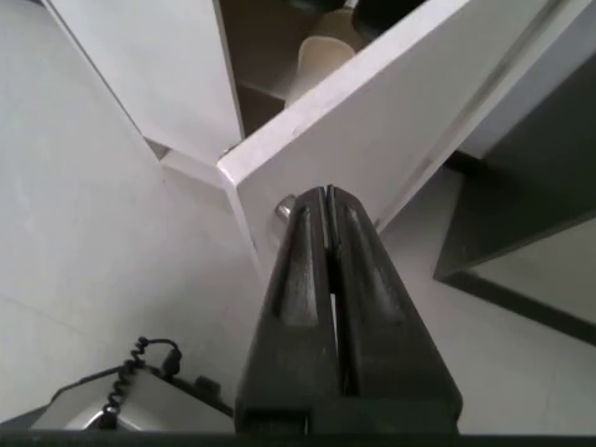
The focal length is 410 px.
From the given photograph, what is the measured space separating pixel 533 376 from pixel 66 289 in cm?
113.8

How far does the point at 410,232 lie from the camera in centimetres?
103.3

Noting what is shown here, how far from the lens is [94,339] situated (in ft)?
3.248

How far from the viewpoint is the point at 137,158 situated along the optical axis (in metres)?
1.079

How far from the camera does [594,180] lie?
49.5 centimetres

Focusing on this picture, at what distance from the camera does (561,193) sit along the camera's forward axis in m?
0.556

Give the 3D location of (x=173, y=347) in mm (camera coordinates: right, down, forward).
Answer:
(-297, 294, 980)

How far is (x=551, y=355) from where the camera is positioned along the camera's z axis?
96.4 centimetres

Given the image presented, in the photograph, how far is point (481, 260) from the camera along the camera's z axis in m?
0.758

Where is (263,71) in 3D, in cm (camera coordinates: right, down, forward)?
(-5.8, -25.9, 69.7)

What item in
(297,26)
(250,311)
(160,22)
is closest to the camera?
(160,22)

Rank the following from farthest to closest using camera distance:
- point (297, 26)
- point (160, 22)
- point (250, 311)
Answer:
point (250, 311)
point (297, 26)
point (160, 22)

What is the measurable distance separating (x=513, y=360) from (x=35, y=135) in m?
1.336

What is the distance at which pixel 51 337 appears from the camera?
992 mm

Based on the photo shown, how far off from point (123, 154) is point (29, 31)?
47.9cm

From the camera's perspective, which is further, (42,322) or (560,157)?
(42,322)

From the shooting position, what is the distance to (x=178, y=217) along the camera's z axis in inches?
41.21

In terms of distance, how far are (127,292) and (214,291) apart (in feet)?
0.707

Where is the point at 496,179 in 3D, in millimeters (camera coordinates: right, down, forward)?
(397, -89, 821)

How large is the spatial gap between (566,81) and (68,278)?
44.88 inches

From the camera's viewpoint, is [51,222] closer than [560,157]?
No

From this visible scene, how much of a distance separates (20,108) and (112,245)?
47.2 cm

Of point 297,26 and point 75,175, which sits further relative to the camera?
point 75,175
